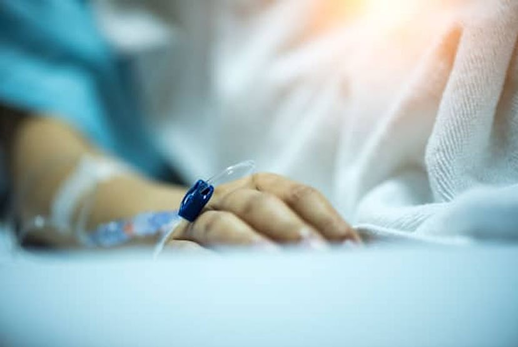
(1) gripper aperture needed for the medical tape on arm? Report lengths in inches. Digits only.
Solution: 0.9
